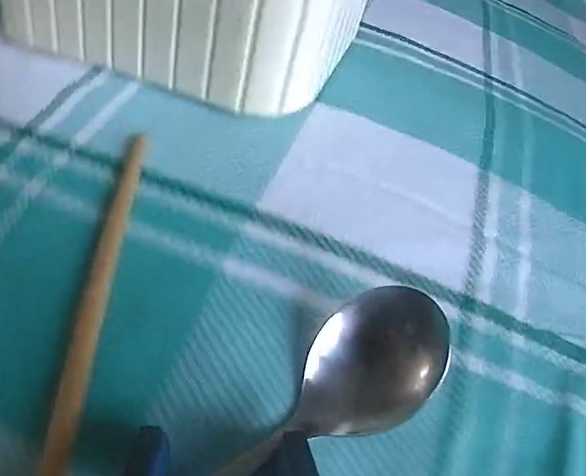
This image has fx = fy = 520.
The additional distance from the camera to point [392, 29], beyond point [331, 260], is 0.121 m.
A straight line from point [331, 260] to point [114, 350] would be 0.073 m long.
Straight-line distance, point [392, 29] to point [102, 370]: 0.252 m.
